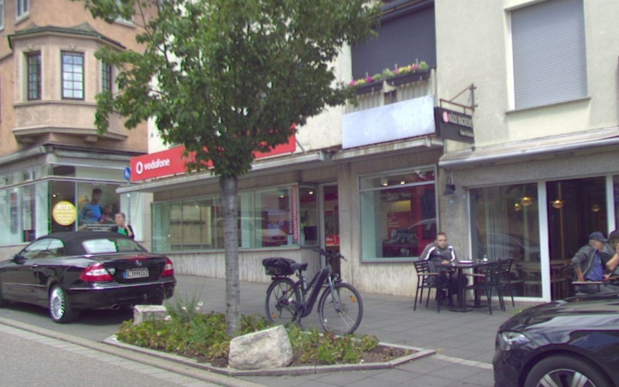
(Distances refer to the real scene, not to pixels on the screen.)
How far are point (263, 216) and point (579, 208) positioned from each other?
814cm

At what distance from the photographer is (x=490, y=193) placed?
1199cm

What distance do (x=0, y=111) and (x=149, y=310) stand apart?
15782 millimetres

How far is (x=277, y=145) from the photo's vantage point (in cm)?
842

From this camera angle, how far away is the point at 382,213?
14299 mm

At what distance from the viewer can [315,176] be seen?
14261 mm

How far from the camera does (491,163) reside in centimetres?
1086

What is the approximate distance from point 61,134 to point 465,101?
1440 centimetres

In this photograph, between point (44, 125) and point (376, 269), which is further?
point (44, 125)

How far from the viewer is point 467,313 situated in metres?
9.78

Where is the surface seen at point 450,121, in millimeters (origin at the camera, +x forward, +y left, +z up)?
(10403, -2393, 1169)

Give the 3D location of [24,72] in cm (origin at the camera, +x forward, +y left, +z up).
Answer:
(2132, 921, 380)

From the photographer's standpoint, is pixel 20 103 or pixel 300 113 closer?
pixel 300 113

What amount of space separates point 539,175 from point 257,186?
7487mm

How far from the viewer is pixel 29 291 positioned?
12186 mm

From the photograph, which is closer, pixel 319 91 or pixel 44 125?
pixel 319 91

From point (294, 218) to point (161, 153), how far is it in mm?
5989

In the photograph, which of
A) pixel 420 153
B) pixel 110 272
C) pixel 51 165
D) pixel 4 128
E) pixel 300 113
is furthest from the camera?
pixel 4 128

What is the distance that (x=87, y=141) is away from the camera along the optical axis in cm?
2126

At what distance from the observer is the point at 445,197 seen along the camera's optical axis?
11686 millimetres

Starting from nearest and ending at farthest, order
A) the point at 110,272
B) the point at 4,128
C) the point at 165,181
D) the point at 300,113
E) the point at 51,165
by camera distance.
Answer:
the point at 300,113
the point at 110,272
the point at 165,181
the point at 51,165
the point at 4,128

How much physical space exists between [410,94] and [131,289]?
20.8 ft

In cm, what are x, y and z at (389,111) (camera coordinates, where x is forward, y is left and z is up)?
(1219, -159, 157)
